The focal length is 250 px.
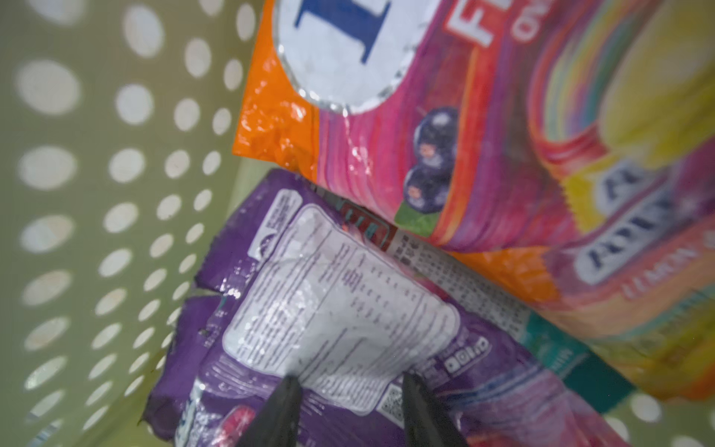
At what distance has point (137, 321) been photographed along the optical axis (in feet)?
0.335

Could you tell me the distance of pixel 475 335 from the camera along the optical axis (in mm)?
78

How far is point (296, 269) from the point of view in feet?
0.254

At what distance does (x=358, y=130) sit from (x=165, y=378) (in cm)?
10.9

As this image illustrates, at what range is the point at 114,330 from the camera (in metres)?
0.093

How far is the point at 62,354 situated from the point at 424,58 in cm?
13.0

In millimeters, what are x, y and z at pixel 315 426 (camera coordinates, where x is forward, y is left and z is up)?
(89, 13, -62)

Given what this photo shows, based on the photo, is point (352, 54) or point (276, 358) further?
point (276, 358)

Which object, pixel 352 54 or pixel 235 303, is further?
pixel 235 303

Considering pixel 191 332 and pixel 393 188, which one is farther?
pixel 191 332

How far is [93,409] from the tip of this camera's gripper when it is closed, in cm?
10.7

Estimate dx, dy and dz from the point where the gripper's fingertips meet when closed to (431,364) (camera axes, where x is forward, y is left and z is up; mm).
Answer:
(-14, -25, 12)

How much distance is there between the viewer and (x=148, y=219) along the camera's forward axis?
0.275 ft

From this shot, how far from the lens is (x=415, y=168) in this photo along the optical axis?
0.065 meters

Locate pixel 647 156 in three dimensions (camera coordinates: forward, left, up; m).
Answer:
(0.053, -0.063, 0.016)

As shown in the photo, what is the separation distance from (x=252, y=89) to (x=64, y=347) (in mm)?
93

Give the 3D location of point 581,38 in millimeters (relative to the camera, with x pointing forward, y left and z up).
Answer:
(51, -47, 38)

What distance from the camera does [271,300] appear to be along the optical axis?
7.9 cm

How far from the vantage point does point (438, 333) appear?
3.10 inches

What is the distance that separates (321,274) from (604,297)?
7.8 cm

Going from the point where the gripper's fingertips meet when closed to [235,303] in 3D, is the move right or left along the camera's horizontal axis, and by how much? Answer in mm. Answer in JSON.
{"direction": "left", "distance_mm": 39}

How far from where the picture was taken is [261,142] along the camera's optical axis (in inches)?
2.91
